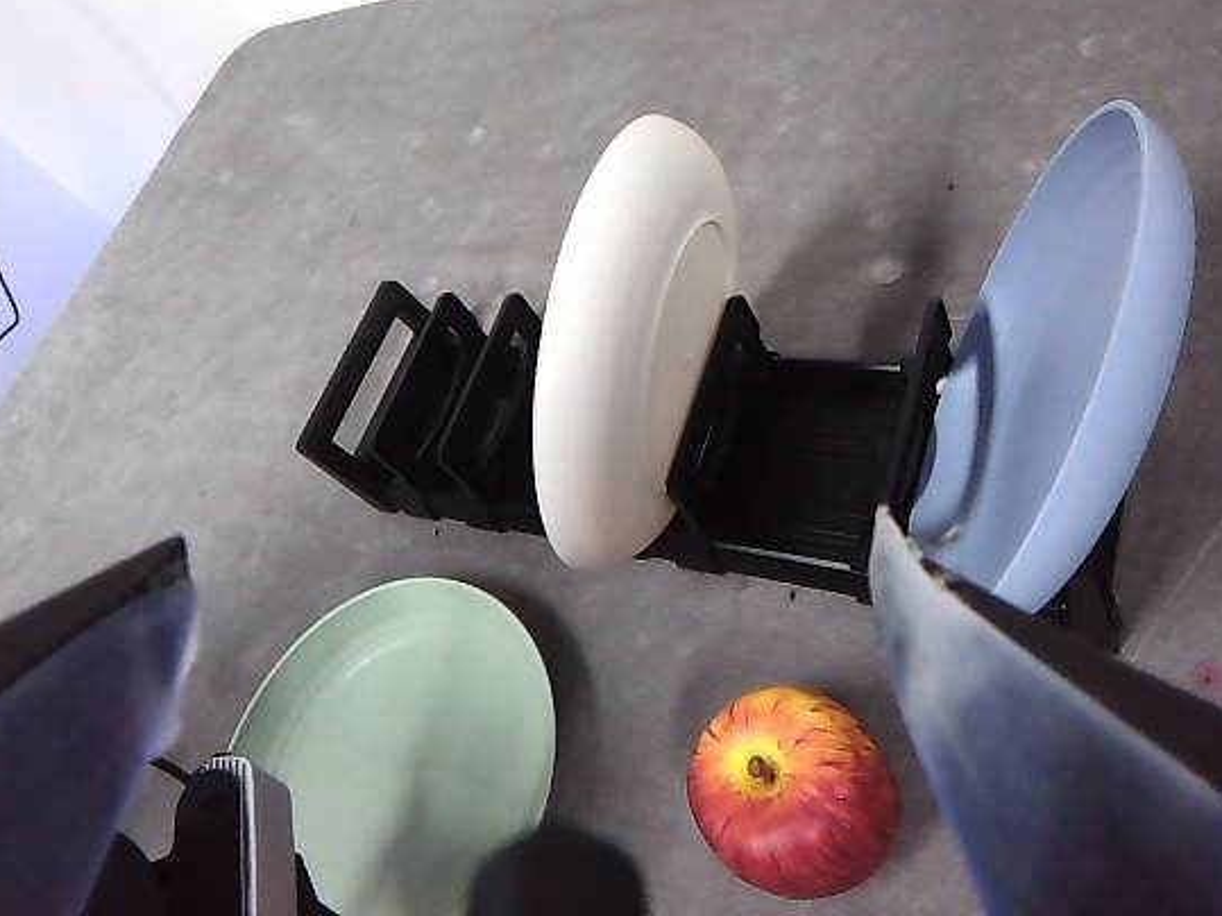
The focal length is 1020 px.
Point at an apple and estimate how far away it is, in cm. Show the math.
Pixel: (792, 792)
Edge pixels: (726, 863), (864, 726)
Size in pixels = sqrt((864 - 726)^2 + (863 - 726)^2) = 194 px
Physical size ≈ 7.0 cm
Distance from the camera = focal length * physical size / size in pixels = 1020 * 7.0 / 194 = 36.8 cm
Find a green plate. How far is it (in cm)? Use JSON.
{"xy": [400, 733], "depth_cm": 52.9}
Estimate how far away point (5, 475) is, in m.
0.865
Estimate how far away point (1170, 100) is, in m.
0.508
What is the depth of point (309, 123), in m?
0.947
